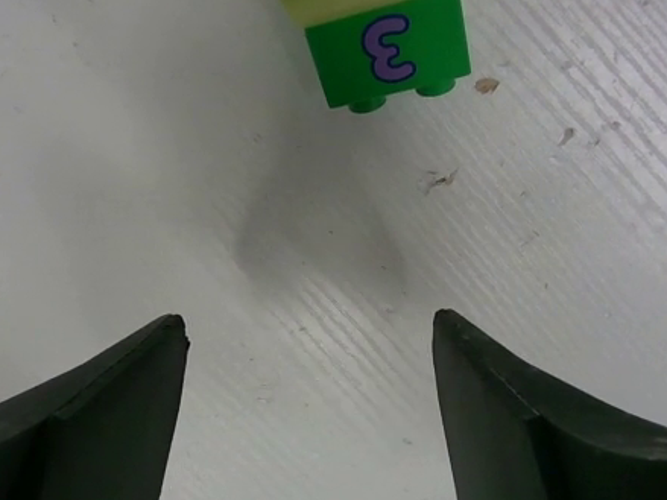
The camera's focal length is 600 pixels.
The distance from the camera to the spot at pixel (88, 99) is 16.9 cm.
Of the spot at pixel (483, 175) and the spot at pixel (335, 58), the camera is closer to the spot at pixel (335, 58).
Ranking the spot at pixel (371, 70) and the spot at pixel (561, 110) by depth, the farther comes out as the spot at pixel (561, 110).
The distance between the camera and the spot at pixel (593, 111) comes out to 15.1 cm.
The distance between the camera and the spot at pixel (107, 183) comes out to 17.6 cm.
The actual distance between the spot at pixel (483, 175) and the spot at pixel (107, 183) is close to 10.8 cm.
